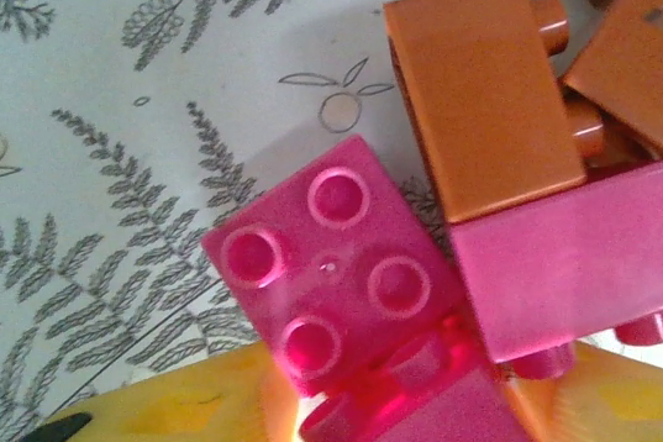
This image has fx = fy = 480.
Prompt: gripper aperture needed for the pink brick near (330, 264), in inches? Reply in plain English.
Response: My estimate is 1.2in.

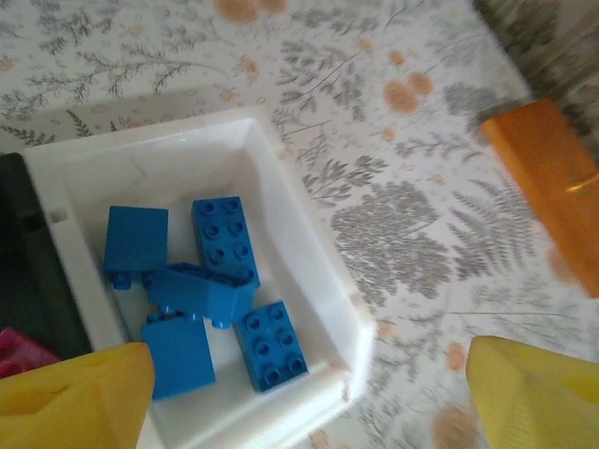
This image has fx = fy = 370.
Prompt: gripper aperture needed for the stray blue brick near (267, 337), in inches? Reply in plain English.
Response: My estimate is 1.3in.

